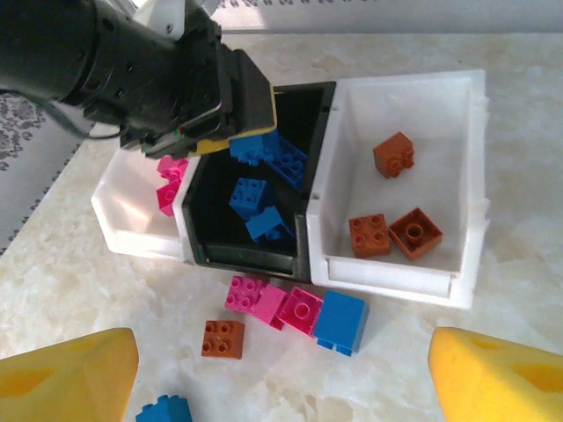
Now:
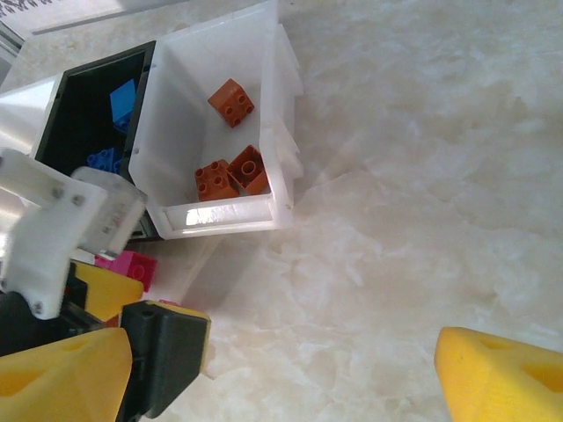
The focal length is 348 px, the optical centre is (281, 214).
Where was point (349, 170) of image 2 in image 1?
[522, 256]
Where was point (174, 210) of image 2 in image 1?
[337, 261]
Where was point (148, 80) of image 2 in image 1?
[328, 123]
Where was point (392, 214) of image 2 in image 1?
out of view
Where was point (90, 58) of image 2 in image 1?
hidden
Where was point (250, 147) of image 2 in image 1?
[418, 210]
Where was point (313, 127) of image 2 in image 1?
hidden
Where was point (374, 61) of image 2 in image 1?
[557, 144]
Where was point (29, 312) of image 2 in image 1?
moved
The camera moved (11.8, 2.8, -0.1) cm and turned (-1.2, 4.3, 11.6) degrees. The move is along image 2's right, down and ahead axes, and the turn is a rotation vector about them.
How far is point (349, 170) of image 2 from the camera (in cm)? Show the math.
In image 1: (522, 256)
Lens distortion: small
Without the rotation = (522, 256) rotated by (1.2, -4.3, -11.6) degrees = (488, 203)
Shift in x = 488 - 349 = 139 px
Pixels from centre = 488 - 281 = 207 px
Depth = (focal length · move right - pixels from centre · move ahead) / shift = (348 · 11.8 - 207 · (-0.1)) / 139 = (4106.4 - (-20.7)) / 139 = 4127.1 / 139 = 29.7 cm
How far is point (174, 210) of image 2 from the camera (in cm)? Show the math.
In image 1: (337, 261)
Lens distortion: small
Without the rotation = (337, 261) rotated by (1.2, -4.3, -11.6) degrees = (318, 244)
Shift in x = 318 - 174 = 144 px
Pixels from centre = 318 - 281 = 37 px
Depth = (focal length · move right - pixels from centre · move ahead) / shift = (348 · 11.8 - 37 · (-0.1)) / 144 = (4106.4 - (-3.7)) / 144 = 4110.1 / 144 = 28.5 cm
